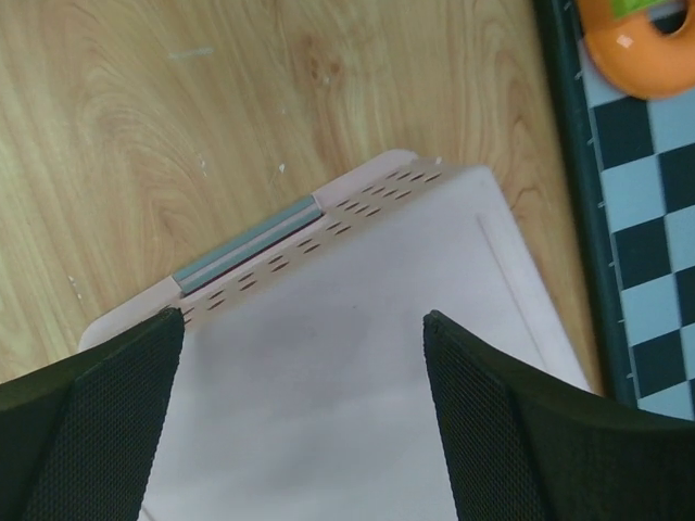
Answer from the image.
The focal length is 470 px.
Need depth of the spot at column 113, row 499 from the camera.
98 mm
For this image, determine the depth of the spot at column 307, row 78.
238 mm
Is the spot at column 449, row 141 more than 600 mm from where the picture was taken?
no
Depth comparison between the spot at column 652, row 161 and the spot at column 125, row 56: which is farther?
the spot at column 652, row 161
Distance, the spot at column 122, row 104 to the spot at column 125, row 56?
22 mm
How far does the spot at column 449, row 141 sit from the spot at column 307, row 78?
84 mm
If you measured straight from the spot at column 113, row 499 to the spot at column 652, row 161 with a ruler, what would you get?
300 mm
